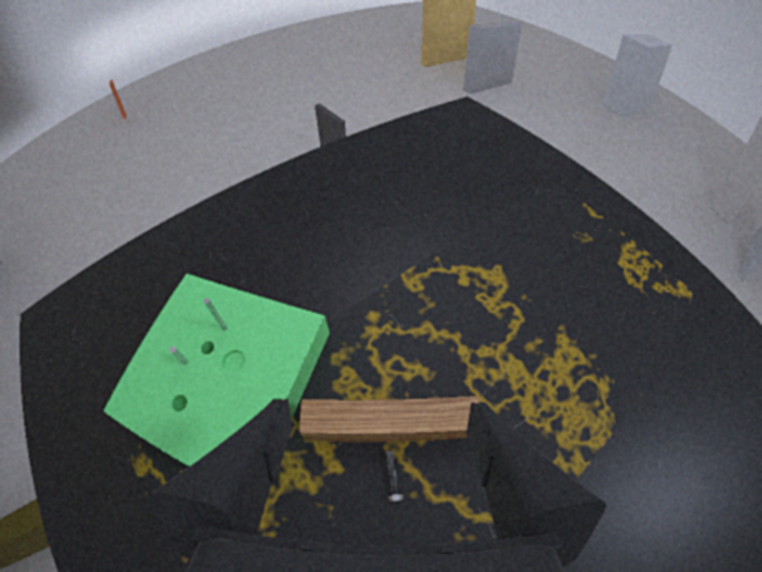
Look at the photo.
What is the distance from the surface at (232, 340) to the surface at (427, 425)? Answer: 0.151 metres
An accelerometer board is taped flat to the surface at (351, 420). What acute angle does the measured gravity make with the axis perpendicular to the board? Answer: 0°
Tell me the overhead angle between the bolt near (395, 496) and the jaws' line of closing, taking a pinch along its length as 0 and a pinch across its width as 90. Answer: 82°
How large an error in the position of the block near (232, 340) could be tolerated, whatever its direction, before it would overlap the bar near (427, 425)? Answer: 0.010 metres
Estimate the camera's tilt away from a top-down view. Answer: 36°
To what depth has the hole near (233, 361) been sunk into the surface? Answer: 0.004 metres
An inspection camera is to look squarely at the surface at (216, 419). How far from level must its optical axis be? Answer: 90°
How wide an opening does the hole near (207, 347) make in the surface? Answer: 0.012 metres
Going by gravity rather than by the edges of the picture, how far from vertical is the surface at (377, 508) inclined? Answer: 90°
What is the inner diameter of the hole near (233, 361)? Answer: 0.018 metres
